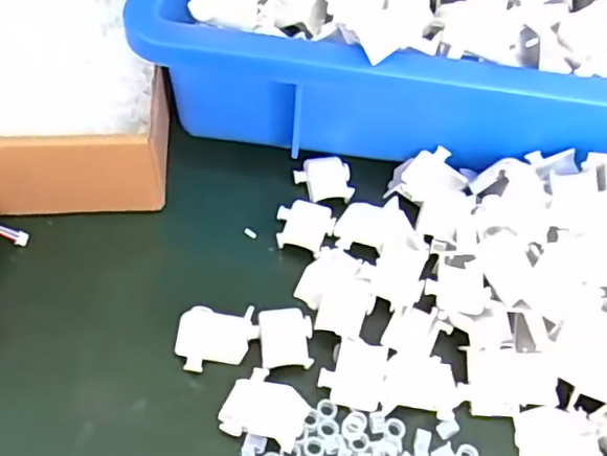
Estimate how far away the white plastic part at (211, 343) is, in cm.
28.1
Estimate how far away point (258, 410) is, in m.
0.264
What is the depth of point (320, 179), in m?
0.340
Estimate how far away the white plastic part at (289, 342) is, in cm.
28.4
